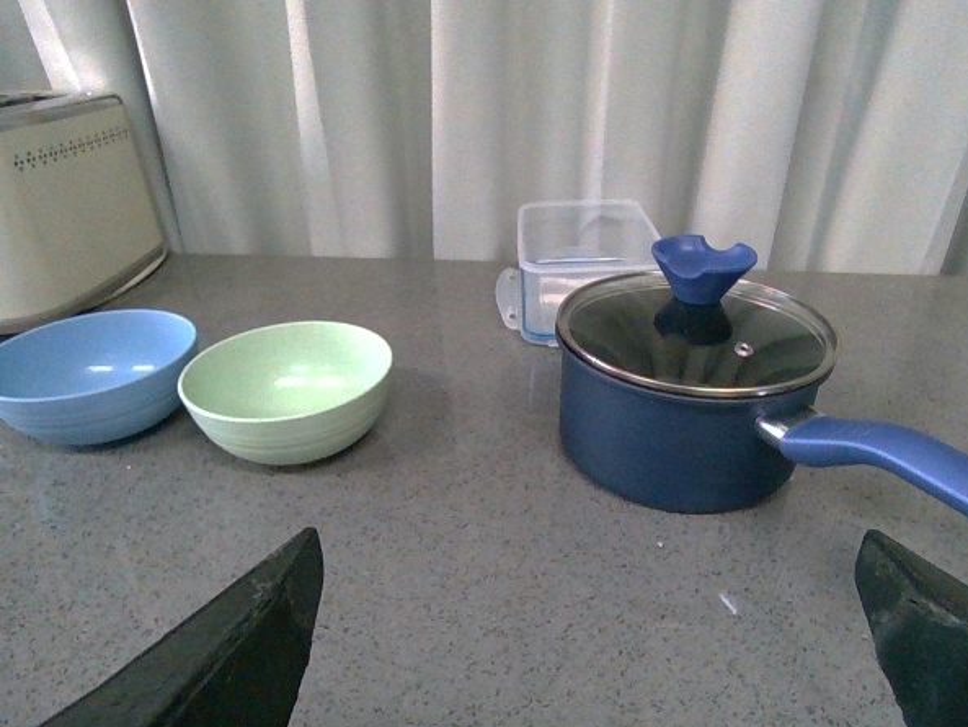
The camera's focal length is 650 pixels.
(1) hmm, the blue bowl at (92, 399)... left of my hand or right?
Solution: left
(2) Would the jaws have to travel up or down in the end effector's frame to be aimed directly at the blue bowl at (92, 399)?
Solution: down
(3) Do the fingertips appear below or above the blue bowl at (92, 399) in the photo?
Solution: below
